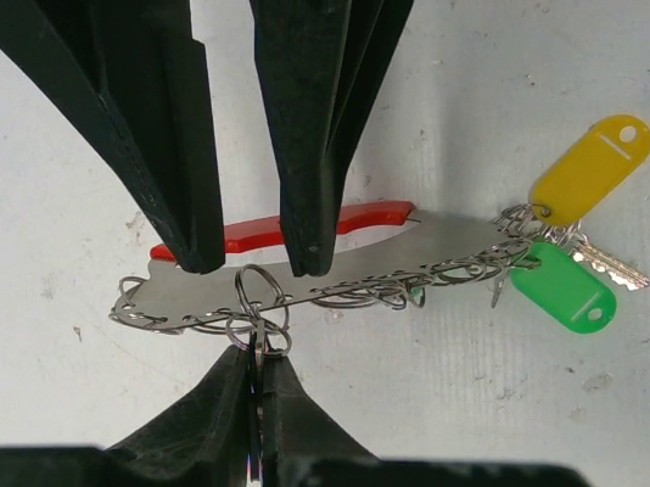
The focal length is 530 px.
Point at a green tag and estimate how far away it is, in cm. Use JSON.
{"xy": [558, 285], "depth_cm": 21.7}
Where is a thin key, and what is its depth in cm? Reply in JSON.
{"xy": [586, 255], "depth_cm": 21.3}
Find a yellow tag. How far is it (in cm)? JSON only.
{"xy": [611, 149], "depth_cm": 20.1}
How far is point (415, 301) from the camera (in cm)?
24.9
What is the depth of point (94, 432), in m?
0.379
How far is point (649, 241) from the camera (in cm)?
20.4
